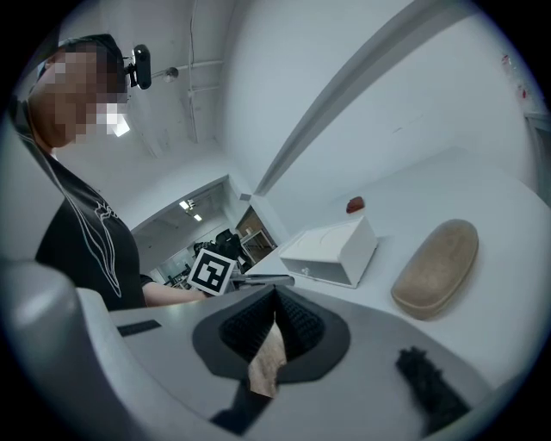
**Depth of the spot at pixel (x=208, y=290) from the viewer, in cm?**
around 17.8 cm

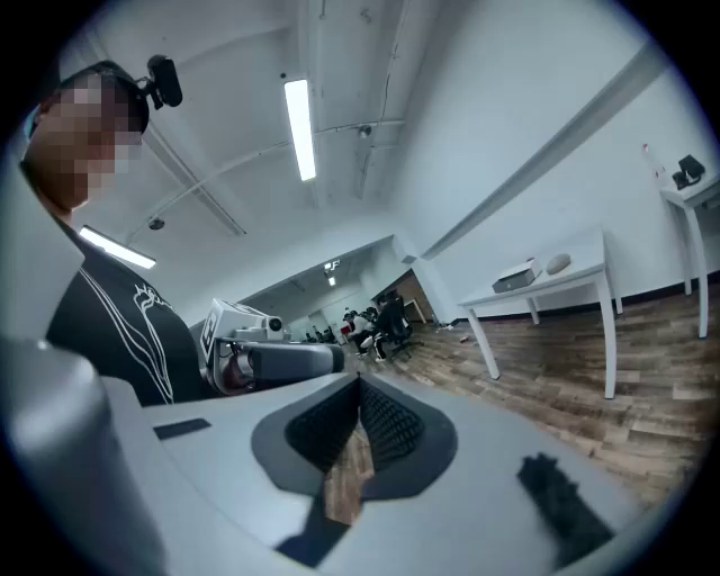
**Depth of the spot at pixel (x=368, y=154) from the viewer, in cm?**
around 216.6 cm

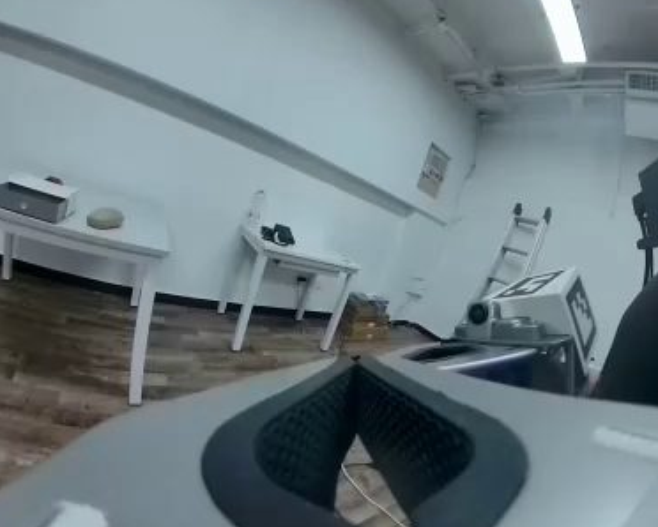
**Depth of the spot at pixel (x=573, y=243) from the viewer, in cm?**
around 207.0 cm

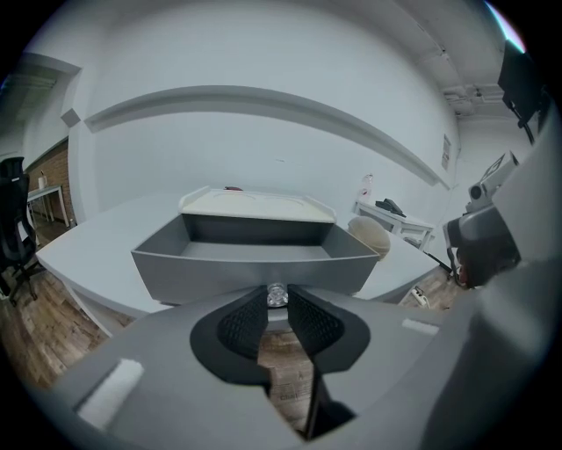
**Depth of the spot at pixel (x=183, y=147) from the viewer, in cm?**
around 84.7 cm

